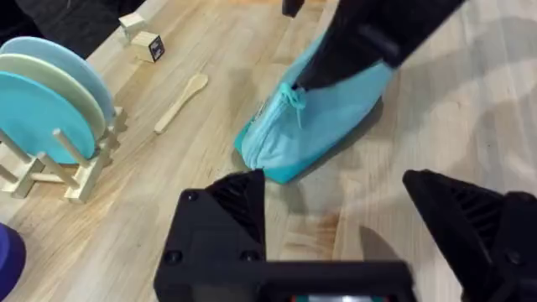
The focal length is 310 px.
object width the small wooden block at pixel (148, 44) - 40 millimetres
